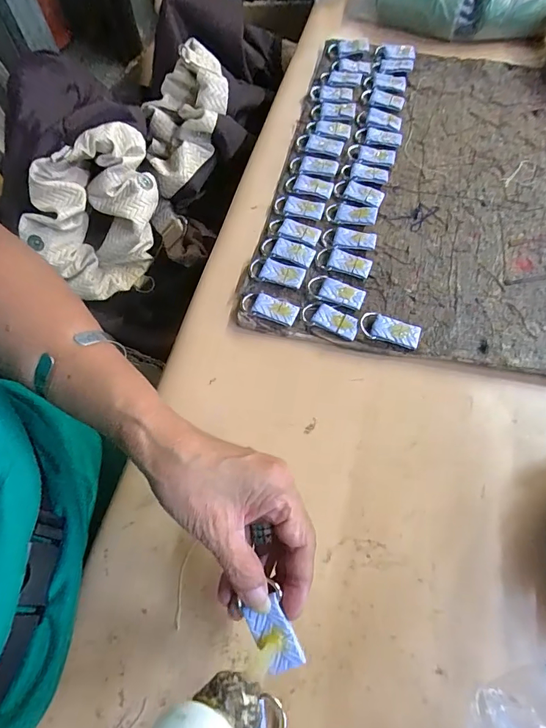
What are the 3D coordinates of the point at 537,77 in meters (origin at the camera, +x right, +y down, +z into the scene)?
(0.307, -0.334, 0.480)

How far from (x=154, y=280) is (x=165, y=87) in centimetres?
24.5

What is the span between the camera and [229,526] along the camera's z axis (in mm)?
204

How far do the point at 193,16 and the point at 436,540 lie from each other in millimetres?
745

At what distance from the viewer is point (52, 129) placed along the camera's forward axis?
18.85 inches

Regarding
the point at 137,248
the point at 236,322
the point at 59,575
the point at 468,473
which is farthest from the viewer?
the point at 137,248

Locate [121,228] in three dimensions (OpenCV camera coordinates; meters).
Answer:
(-0.174, -0.156, 0.474)

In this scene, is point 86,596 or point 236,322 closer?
point 86,596

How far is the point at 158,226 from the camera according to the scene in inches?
21.04

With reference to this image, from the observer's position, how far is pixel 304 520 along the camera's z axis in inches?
8.55

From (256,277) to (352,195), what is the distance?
0.438ft

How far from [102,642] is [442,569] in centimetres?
21.9

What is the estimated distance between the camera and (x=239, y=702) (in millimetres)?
175

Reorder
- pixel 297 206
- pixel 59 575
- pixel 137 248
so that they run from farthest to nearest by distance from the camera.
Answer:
pixel 137 248
pixel 297 206
pixel 59 575

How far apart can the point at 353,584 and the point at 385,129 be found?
0.440 m

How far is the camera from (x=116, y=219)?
1.557 ft

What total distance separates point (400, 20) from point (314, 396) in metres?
0.559

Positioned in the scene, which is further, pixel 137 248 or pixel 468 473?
pixel 137 248

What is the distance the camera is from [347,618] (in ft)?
0.846

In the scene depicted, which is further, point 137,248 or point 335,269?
point 137,248

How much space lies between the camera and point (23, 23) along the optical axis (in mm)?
1344

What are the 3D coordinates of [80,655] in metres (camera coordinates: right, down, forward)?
(-0.118, 0.179, 0.253)

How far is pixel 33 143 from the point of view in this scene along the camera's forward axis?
0.482m
